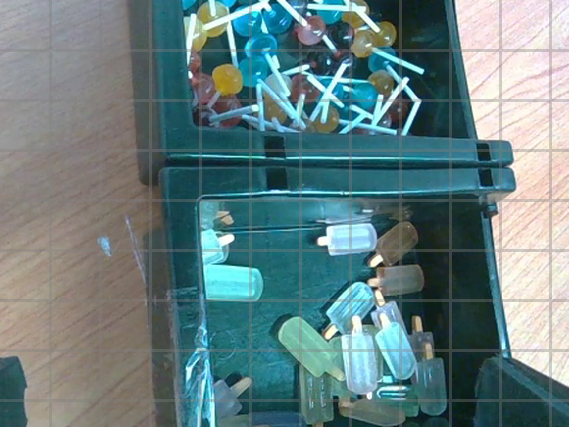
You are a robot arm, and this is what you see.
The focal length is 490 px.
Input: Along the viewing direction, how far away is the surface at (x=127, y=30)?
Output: I'd say 0.214 meters.
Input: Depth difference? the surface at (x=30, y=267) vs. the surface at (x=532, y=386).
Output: I'd say 0.100 meters.
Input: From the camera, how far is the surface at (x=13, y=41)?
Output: Somewhere near 0.190 meters.
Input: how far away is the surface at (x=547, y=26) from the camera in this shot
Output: Looks like 0.363 meters.
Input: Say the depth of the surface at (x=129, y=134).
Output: Its depth is about 0.207 meters.
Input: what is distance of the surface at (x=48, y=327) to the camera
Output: Estimated at 0.180 meters.
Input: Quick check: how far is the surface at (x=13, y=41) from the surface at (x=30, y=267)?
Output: I get 0.093 meters.
